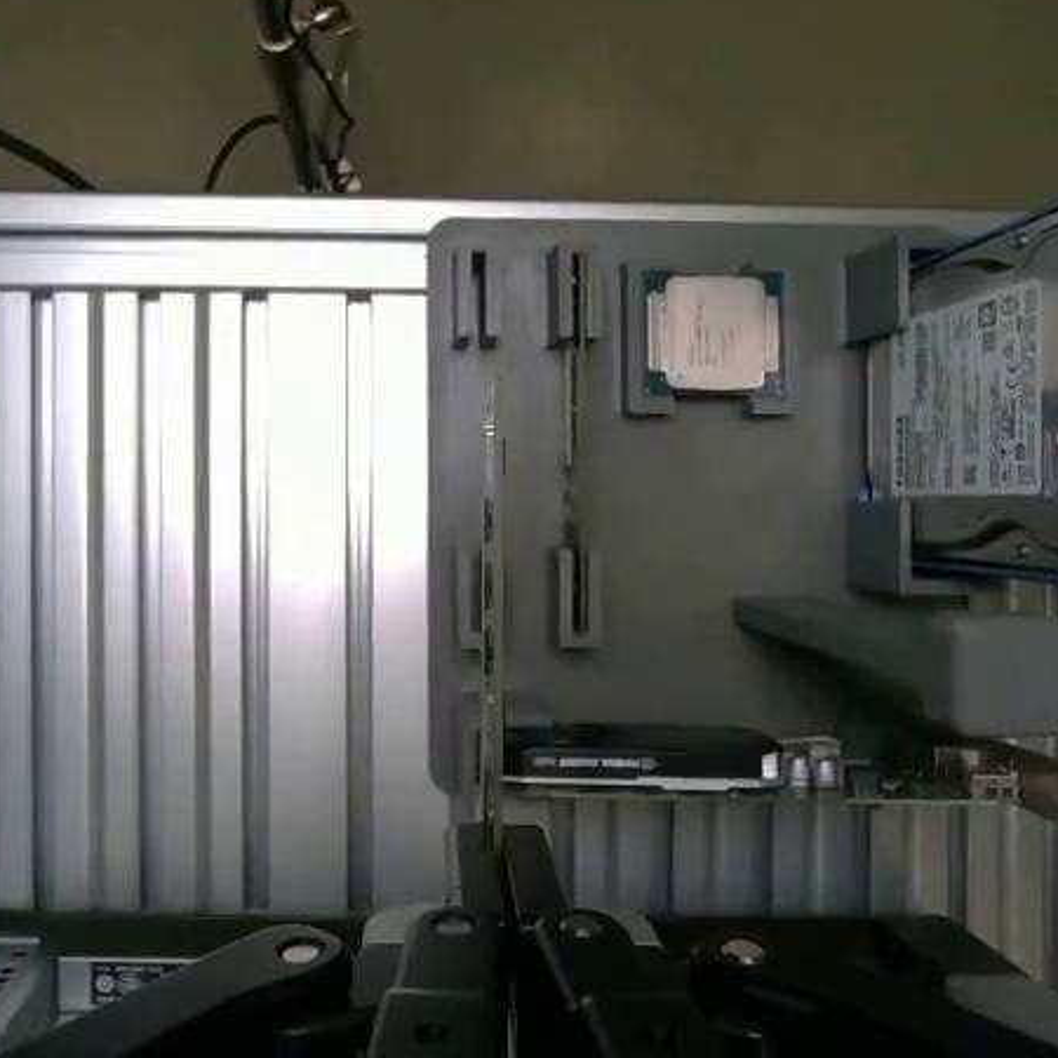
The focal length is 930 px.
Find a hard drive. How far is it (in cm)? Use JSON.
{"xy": [1023, 400], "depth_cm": 26.6}
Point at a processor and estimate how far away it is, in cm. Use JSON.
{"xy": [711, 337], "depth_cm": 34.0}
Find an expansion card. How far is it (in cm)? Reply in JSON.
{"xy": [659, 758], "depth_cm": 27.8}
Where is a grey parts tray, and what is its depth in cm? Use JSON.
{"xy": [682, 591], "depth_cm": 35.4}
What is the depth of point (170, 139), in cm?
119.4
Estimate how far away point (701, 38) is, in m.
1.241
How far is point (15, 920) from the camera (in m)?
0.339
